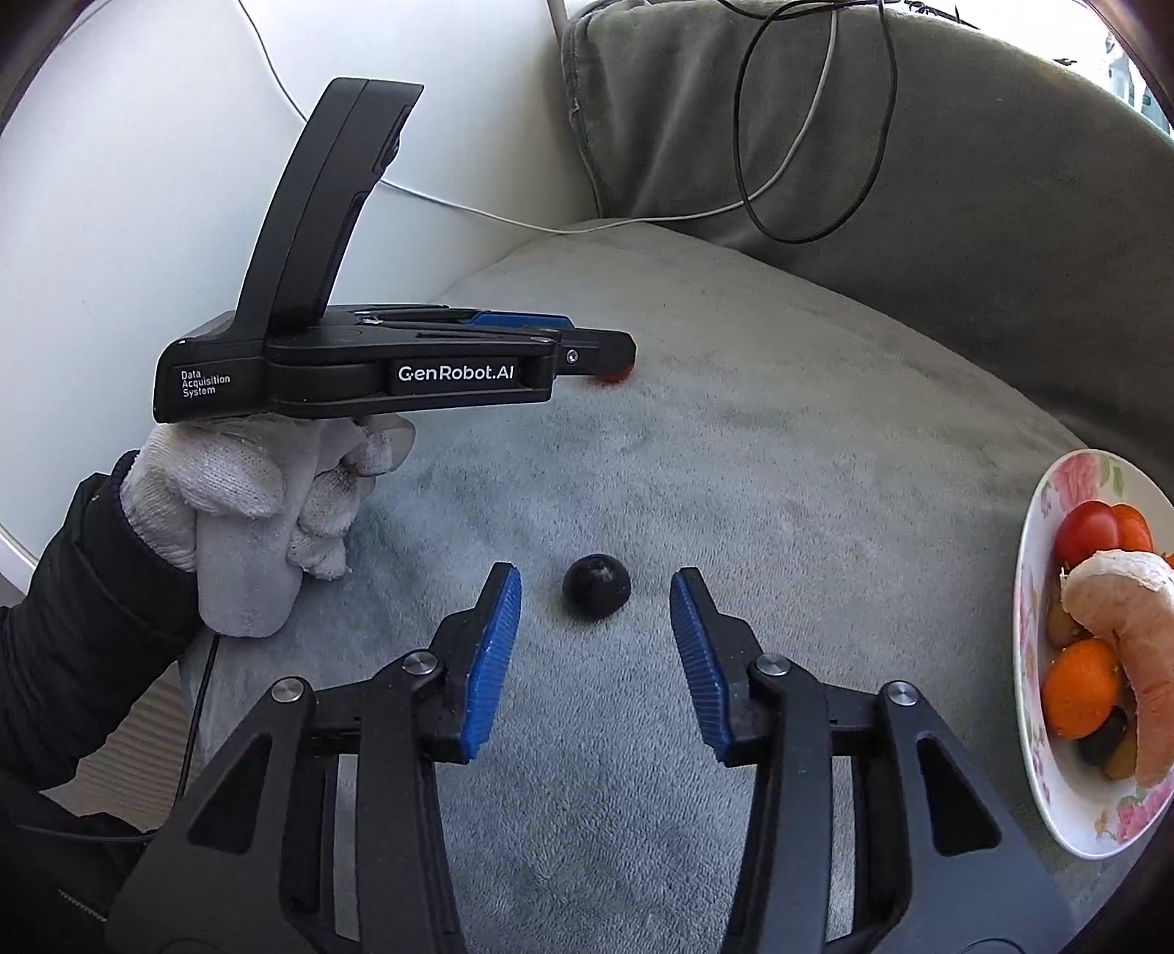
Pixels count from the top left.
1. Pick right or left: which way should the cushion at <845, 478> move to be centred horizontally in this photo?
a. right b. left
b.
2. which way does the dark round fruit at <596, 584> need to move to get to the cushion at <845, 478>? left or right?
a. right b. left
a.
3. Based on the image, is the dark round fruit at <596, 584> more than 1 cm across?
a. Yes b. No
a.
